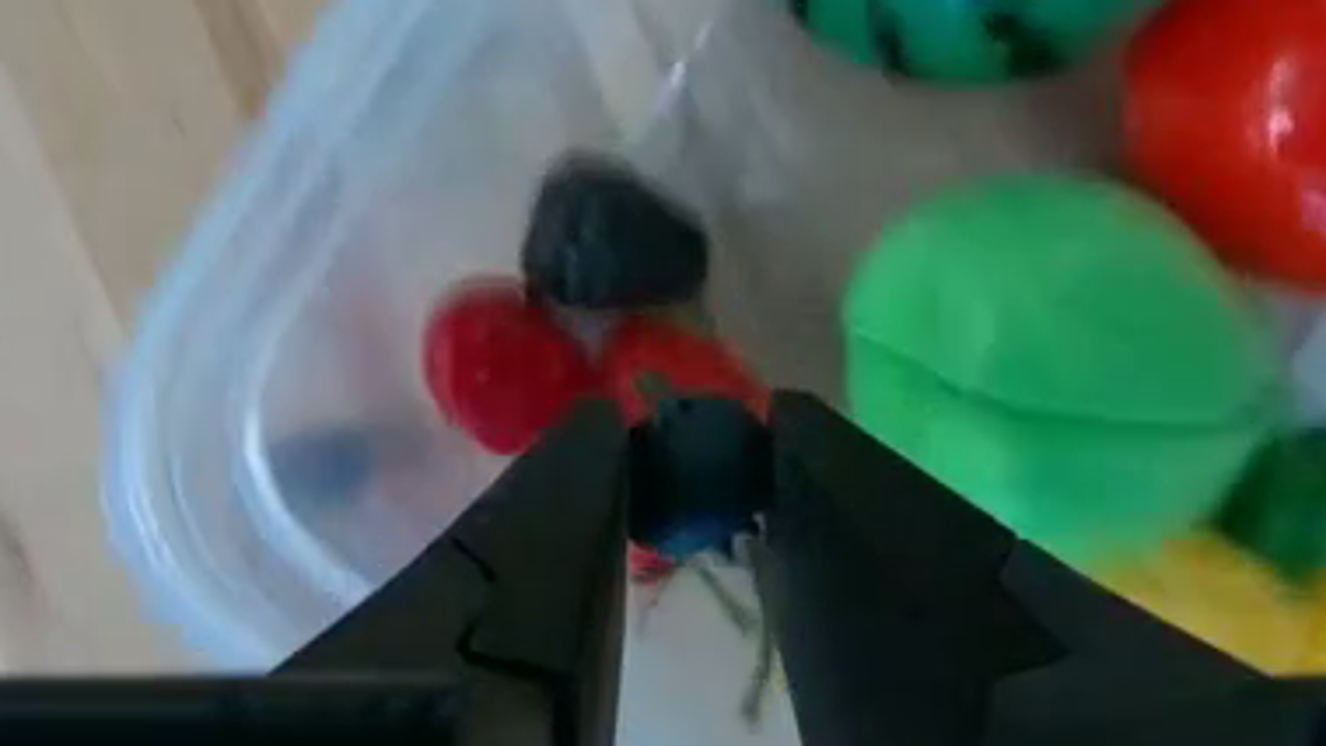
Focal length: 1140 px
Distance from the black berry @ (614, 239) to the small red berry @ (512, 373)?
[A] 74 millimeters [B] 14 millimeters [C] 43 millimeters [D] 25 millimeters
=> [D] 25 millimeters
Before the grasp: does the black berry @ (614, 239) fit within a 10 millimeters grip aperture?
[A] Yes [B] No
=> [B] No
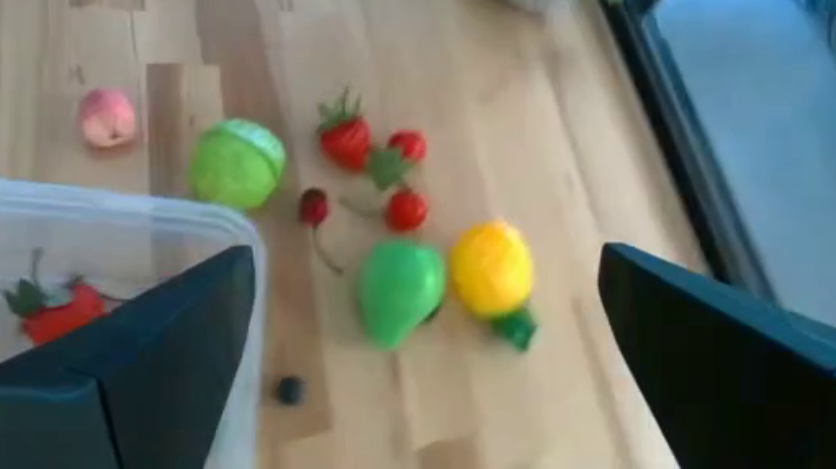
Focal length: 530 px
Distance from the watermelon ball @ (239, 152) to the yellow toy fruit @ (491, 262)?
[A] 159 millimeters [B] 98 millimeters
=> [A] 159 millimeters
